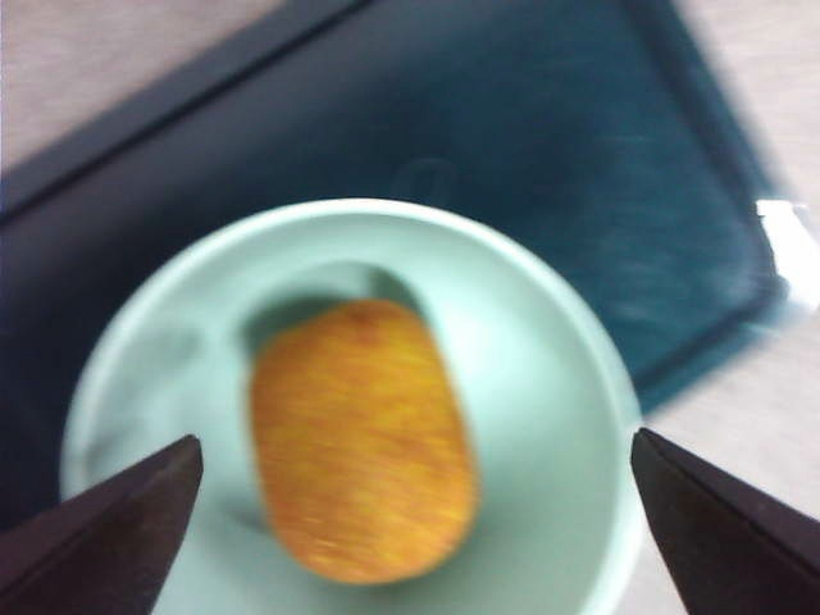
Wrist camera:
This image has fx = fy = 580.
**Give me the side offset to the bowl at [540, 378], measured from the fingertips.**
right: 31 mm

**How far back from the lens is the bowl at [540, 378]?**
157 mm

